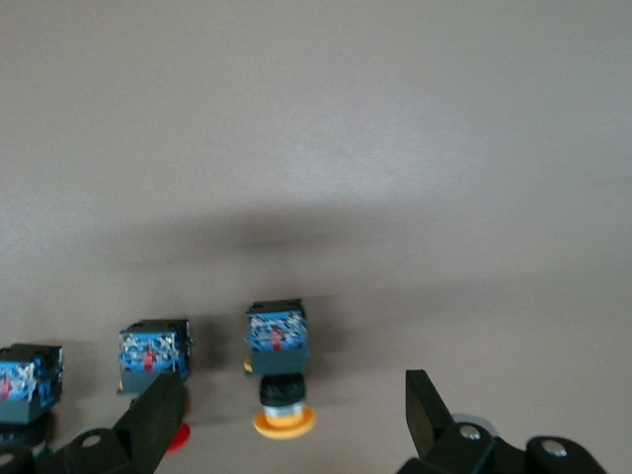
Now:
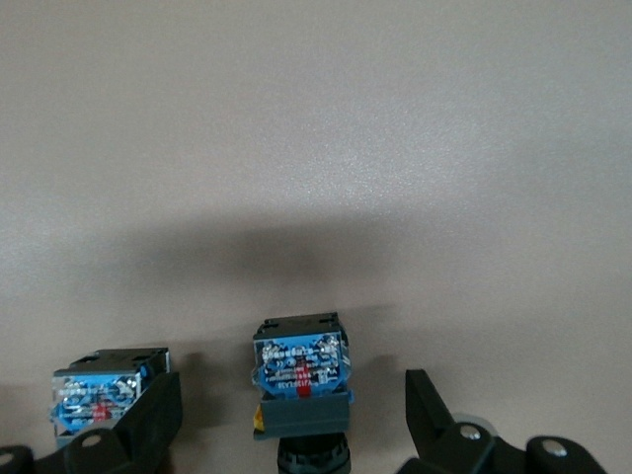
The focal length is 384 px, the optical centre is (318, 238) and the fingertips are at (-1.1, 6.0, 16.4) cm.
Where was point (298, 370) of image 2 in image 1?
[273, 334]
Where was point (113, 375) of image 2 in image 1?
[156, 333]
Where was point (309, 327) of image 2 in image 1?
[281, 307]
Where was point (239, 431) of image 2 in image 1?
[235, 370]
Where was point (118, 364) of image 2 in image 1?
[158, 327]
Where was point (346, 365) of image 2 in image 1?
[304, 332]
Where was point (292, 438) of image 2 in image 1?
[269, 376]
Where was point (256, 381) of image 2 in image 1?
[247, 340]
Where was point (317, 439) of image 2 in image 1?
[284, 376]
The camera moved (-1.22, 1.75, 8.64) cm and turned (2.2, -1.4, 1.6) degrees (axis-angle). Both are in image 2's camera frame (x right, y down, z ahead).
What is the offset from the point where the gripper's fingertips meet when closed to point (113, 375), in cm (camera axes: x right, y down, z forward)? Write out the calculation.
In image 1: (156, 333)
Lens distortion: small
Without the rotation = (156, 333) rotated by (-2.2, 1.4, -1.6) degrees = (168, 352)
Shift in x = 168 - 113 = 55 px
Pixels from centre = 168 - 318 = -150 px
Depth = (focal length * move right - pixels from centre * move ahead) / shift = (384 * (-1.22) - (-150) * 8.64) / 55 = (-468.48 - (-1296)) / 55 = 827.52 / 55 = 15.0 cm
Right of the camera ≈ -8.1 cm
Down from the camera ≈ 5.5 cm
Offset = (right, down, depth) - fingertips = (-8.1, 5.5, 15.0) - (-1.1, 6.0, 16.4) = (-7.0, -0.5, -1.4) cm
If I closed now, would that point be between the fingertips? no
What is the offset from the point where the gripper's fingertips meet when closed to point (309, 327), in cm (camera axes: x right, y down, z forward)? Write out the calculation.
In image 1: (281, 307)
Lens distortion: small
Without the rotation = (281, 307) rotated by (-2.2, 1.4, -1.6) degrees = (292, 323)
Shift in x = 292 - 309 = -17 px
Pixels from centre = 292 - 318 = -26 px
Depth = (focal length * move right - pixels from centre * move ahead) / shift = (384 * (-1.22) - (-26) * 8.64) / (-17) = (-468.48 - (-224.64)) / (-17) = -243.84 / (-17) = 14.3 cm
Right of the camera = (x - centre x) * depth / focal length = (309 - 318) * 14.3 / 384 = -0.3 cm
Down from the camera = (y - centre y) * depth / focal length = (327 - 238) * 14.3 / 384 = 3.3 cm
Offset = (right, down, depth) - fingertips = (-0.3, 3.3, 14.3) - (-1.1, 6.0, 16.4) = (0.8, -2.7, -2.1) cm
If I closed now, would that point be between the fingertips? no
